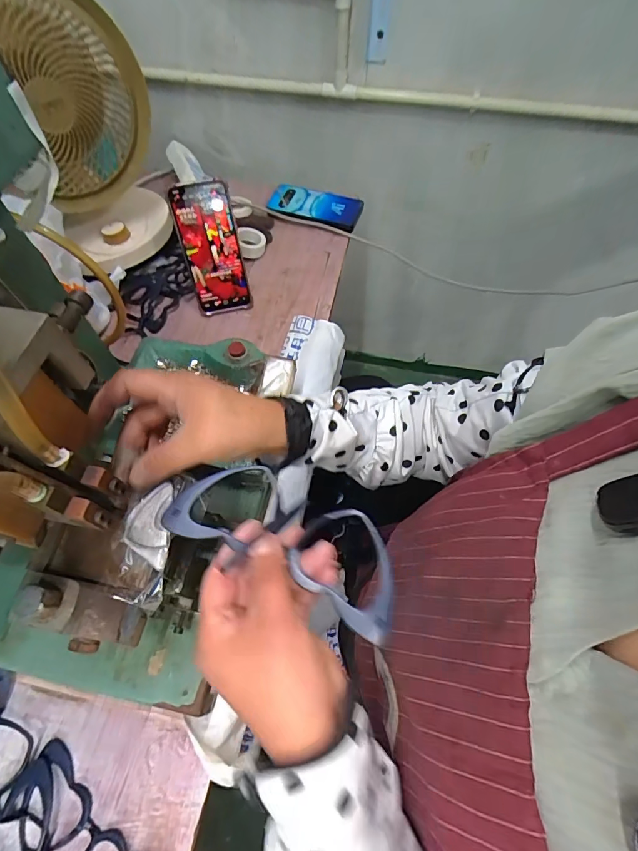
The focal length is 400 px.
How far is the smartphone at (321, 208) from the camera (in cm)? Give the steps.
Edge pixels: (272, 194), (359, 217)
True size parallel to the image plane ≈ 15.7 cm
Apparent size = √((359 - 272)² + (217 - 194)²) = 90 px
Depth = focal length × true size / apparent size = 400 × 15.7 / 90 = 69.8 cm
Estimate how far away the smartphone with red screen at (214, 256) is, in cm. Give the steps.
Edge pixels: (194, 182), (225, 312)
True size parallel to the image plane ≈ 18.4 cm
Apparent size = √((225 - 194)² + (312 - 182)²) = 134 px
Depth = focal length × true size / apparent size = 400 × 18.4 / 134 = 54.9 cm
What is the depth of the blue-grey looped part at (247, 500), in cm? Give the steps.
Edge pixels: (169, 504), (391, 626)
True size parallel to the image plane ≈ 15.6 cm
Apparent size = √((391 - 169)² + (626 - 504)²) = 253 px
Depth = focal length × true size / apparent size = 400 × 15.6 / 253 = 24.7 cm
